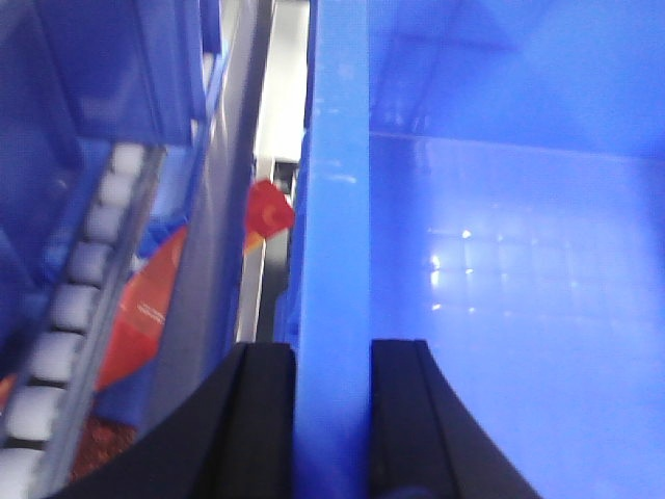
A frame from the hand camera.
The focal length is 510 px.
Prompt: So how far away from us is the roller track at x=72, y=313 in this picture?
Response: It's 14.4 inches away.

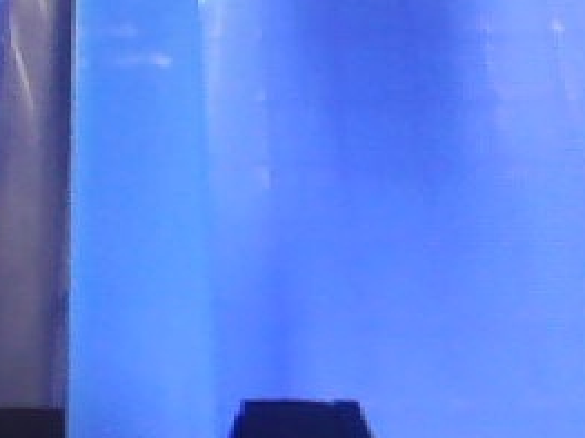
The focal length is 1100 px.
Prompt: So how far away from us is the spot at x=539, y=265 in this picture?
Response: It's 11.7 inches away.

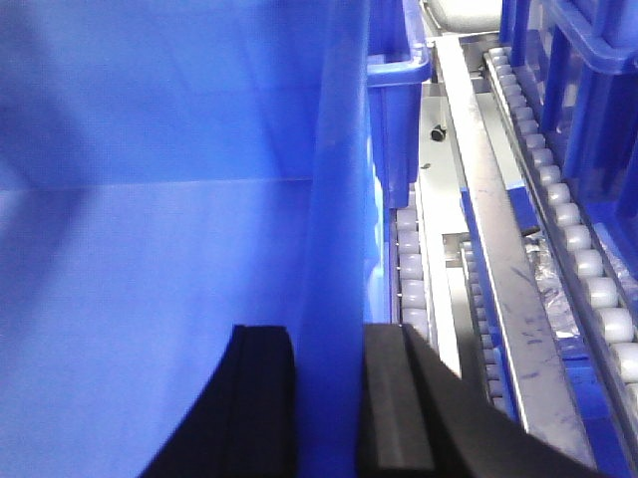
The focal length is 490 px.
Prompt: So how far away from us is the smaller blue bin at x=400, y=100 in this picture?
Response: It's 14.7 inches away.

